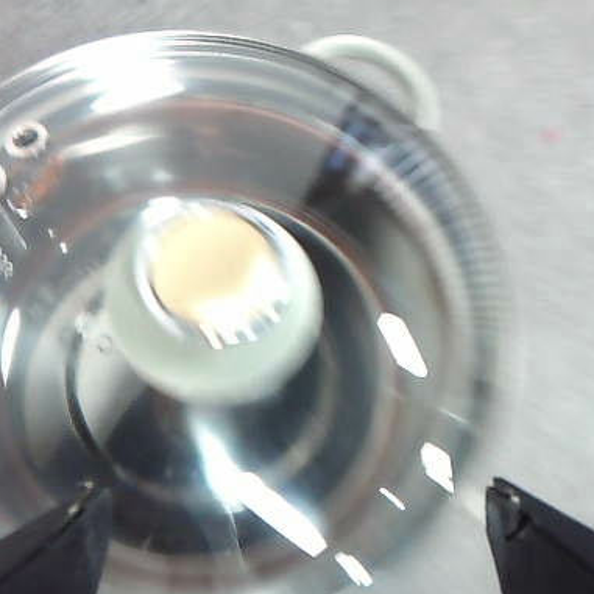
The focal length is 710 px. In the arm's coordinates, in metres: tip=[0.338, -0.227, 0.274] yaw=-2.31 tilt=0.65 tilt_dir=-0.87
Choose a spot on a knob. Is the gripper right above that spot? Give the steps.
Knob: at (212, 297)
Spot straight below the gripper: (253, 547)
Offset right in the image ≈ -0.019 m
Offset up in the image ≈ 0.070 m
Image right, in the arm's axes = (cos(yaw), sin(yaw)) = (cos(-2.31), sin(-2.31)) = (-0.674, -0.739)
Image up, in the arm's axes = (-sin(yaw), cos(yaw)) = (0.739, -0.674)
Move = offset right · image right + offset up · image up = -0.019 · (-0.674, -0.739) + 0.070 · (0.739, -0.674) = (0.065, -0.033) m
New position = tip + move = (0.338, -0.227) + (0.065, -0.033) = (0.403, -0.260) m
Distance to move = √(0.065² + (-0.033)²) = 0.073 m
Lined up (within 0.02 m)? 0.073 ≥ 0.02, so no
